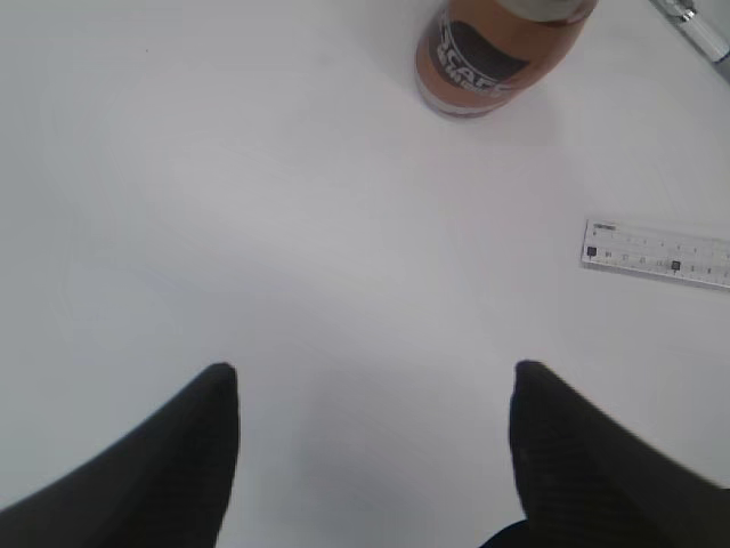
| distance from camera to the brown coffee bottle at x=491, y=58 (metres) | 0.229 |
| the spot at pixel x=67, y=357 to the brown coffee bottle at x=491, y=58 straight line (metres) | 0.244 |
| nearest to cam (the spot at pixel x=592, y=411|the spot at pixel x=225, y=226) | spot at pixel x=592, y=411 |
